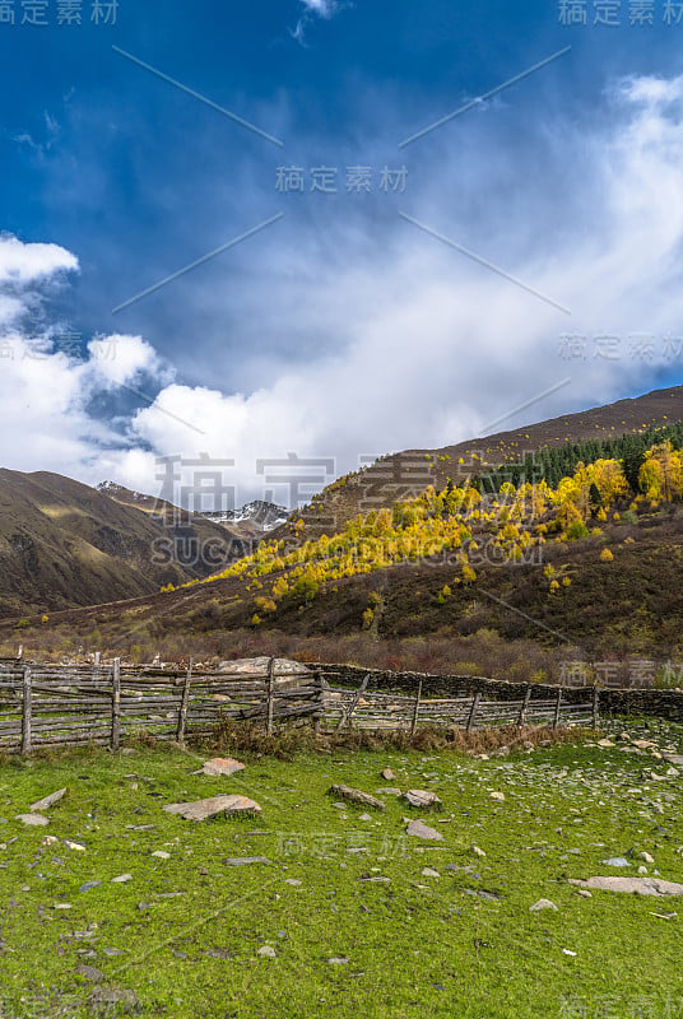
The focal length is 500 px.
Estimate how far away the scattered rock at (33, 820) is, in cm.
555.9
